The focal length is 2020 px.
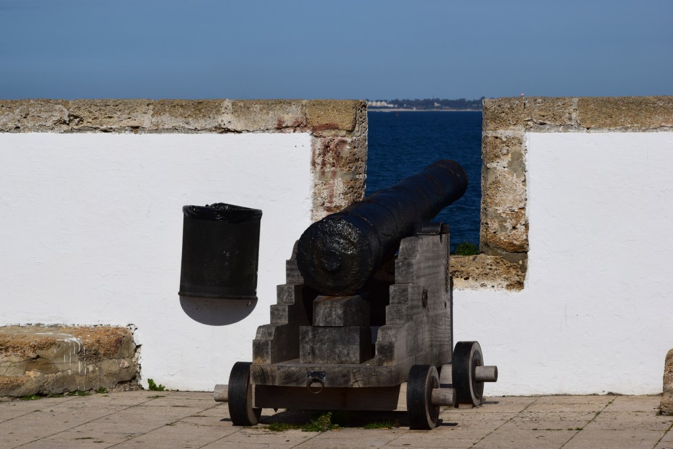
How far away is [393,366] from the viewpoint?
1077 centimetres

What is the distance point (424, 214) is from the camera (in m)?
12.6

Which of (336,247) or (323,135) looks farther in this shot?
(323,135)

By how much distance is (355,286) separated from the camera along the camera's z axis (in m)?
11.0

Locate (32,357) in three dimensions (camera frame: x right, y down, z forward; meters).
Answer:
(-2.00, 0.88, 13.31)

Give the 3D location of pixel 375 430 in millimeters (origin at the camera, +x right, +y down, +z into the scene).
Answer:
(219, 1157, 11352)

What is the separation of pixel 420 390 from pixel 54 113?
481 cm

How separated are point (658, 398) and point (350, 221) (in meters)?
3.04

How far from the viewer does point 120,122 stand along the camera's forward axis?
14.4m

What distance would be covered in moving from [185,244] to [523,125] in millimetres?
2458

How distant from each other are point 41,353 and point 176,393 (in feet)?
4.21

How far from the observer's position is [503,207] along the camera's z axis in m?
13.6

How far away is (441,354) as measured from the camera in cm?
1258

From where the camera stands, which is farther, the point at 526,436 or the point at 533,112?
the point at 533,112

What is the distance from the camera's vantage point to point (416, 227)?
12023 millimetres

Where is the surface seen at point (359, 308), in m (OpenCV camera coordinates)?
(0.12, 0.46, 11.16)

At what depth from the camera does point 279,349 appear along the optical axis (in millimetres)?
11398

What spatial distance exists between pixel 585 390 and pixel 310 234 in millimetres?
3037

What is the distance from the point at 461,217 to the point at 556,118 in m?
49.9

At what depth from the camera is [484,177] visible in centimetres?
1386
